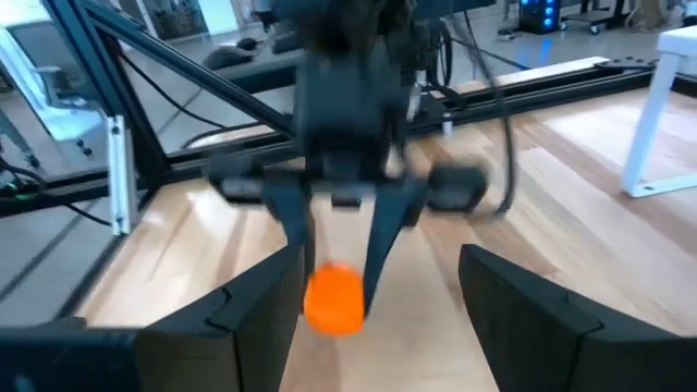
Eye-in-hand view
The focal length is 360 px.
Which way is the small orange fruit located at (332, 300) from the fingertips, left or right, and how far in cm? Round it. It comes to 2 centimetres left.
What's the along-axis gap between the gripper tips and the small orange fruit located at (332, 300) in cm? Round it. It's 6 centimetres.
Using the camera on my hand, how far up or down is the small orange fruit located at (332, 300) from where I point in cm? Round it. Approximately 6 centimetres down.
